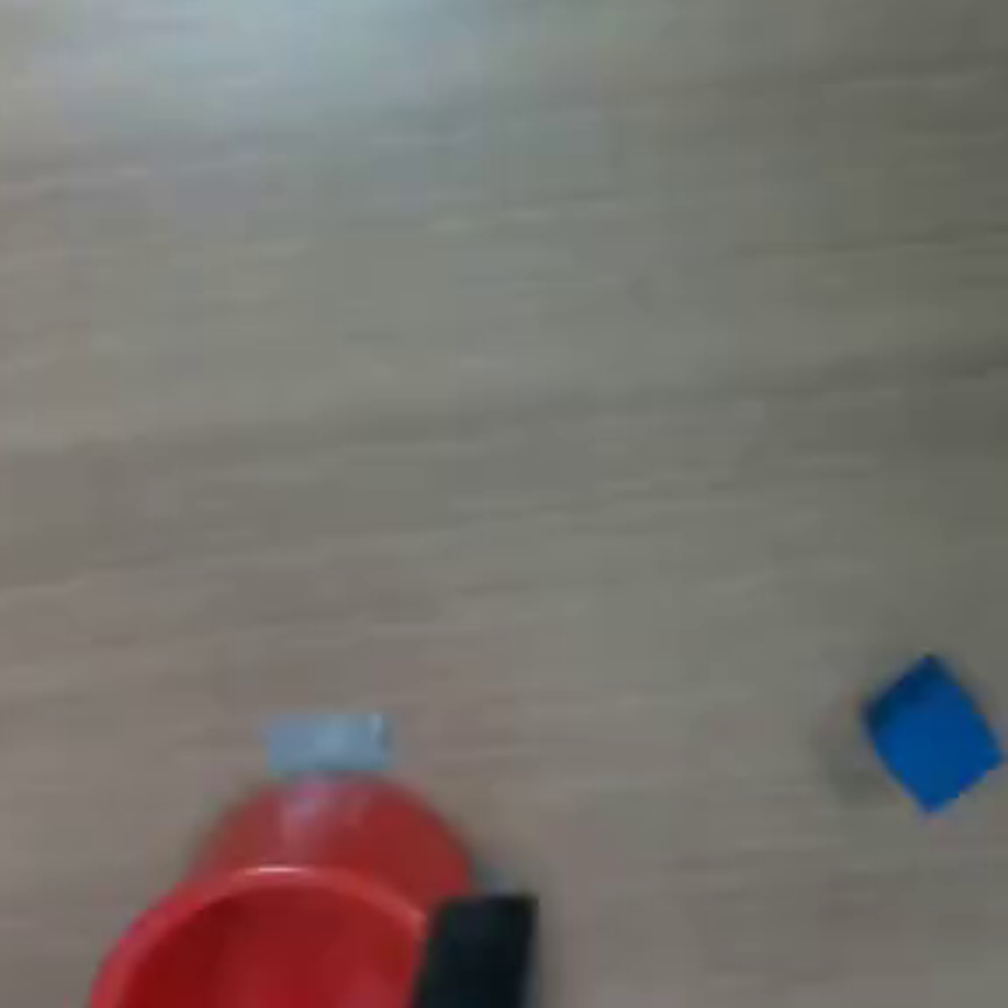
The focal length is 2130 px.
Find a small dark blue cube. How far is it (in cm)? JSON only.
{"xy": [929, 726], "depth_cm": 55.0}
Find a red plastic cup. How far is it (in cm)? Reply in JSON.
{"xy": [292, 936], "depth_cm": 57.4}
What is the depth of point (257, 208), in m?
0.55
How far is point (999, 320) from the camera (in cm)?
56.1
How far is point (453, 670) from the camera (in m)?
0.57
